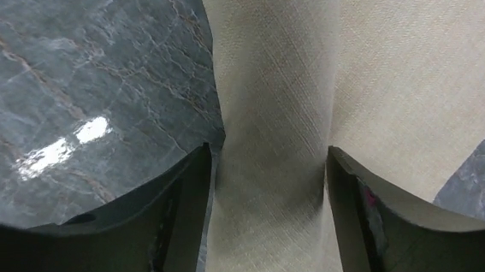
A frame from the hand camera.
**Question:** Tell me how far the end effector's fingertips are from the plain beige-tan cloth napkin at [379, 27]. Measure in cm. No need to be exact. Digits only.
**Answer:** 8

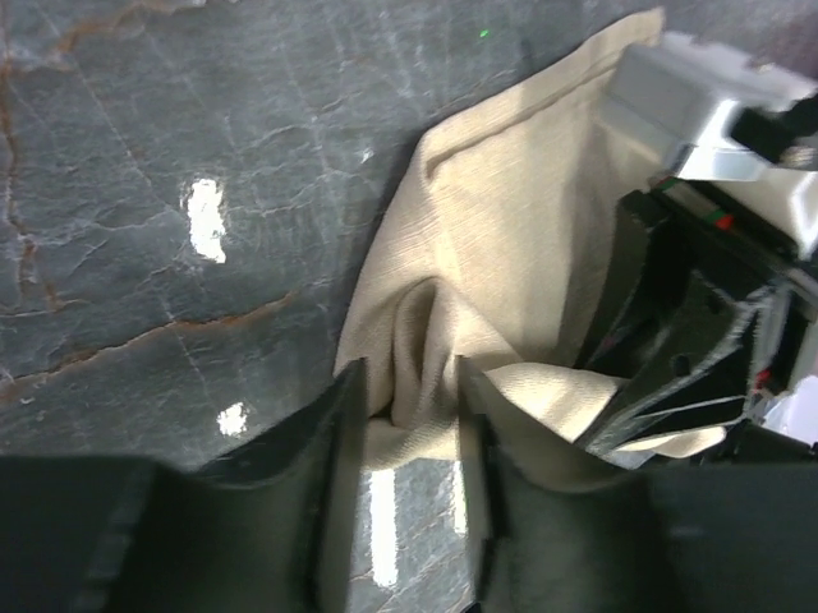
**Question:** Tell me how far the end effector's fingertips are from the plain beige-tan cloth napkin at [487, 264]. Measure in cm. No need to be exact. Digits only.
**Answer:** 7

